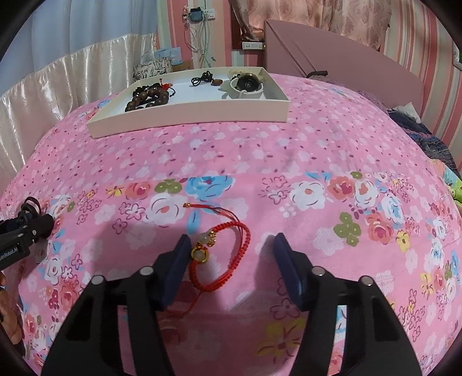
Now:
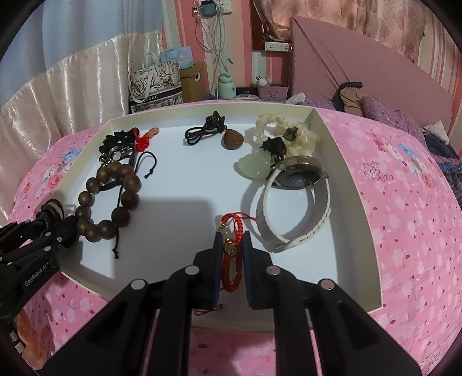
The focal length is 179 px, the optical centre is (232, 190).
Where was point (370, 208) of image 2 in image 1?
[292, 98]
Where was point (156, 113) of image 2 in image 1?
[170, 75]
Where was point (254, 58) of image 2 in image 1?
[233, 56]
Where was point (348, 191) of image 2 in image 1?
[273, 85]
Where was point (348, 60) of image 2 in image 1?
[314, 53]
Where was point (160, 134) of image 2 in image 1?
[173, 85]
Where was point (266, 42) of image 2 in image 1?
[243, 43]
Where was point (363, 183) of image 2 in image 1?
[289, 92]
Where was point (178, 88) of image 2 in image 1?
hidden
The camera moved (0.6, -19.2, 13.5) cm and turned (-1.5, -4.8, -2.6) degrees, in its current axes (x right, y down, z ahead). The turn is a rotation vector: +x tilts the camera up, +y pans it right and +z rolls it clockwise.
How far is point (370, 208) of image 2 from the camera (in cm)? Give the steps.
In image 1: (292, 98)
Lens distortion: too large to triangulate
Depth by eye ≈ 13.8 cm
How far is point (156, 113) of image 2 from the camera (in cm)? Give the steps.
In image 1: (170, 75)
Lens distortion: too large to triangulate
Depth by eye ≈ 23.1 cm
